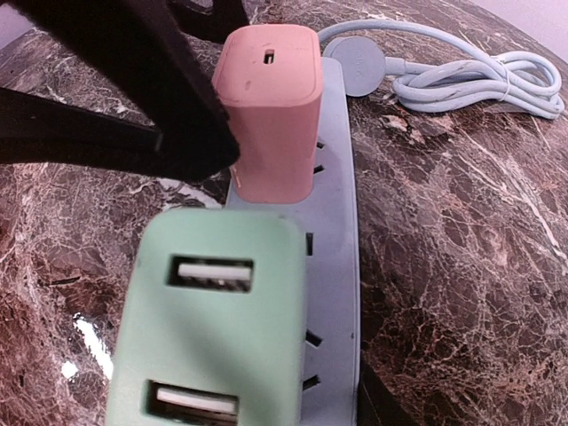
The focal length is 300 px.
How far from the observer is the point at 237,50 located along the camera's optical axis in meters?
0.08

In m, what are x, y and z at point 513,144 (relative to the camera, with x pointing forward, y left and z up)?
(0.156, -0.158, 0.046)

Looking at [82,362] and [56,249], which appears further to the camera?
[56,249]

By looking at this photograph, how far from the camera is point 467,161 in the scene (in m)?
0.15

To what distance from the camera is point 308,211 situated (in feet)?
0.32

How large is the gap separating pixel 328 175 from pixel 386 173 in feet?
0.17

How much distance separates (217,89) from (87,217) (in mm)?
105

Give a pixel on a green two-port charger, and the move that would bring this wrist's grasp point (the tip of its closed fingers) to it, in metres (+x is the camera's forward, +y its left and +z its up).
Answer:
[209, 328], offset (-0.058, 0.009, 0.038)

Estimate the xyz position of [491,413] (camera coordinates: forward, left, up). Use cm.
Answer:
(8.3, -8.7, -8.0)

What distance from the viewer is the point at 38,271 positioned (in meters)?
0.12

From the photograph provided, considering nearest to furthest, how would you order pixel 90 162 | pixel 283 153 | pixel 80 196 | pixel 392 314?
pixel 90 162, pixel 283 153, pixel 392 314, pixel 80 196

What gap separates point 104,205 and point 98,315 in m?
0.06

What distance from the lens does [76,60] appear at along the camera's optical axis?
21.4cm

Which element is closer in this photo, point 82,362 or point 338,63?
point 82,362

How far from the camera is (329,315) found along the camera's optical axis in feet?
0.27

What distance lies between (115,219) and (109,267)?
2.4 centimetres

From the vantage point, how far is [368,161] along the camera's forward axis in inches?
5.71

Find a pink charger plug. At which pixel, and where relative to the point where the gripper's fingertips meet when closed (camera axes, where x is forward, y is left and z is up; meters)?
(271,115), offset (-0.026, 0.001, 0.074)

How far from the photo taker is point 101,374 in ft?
0.31
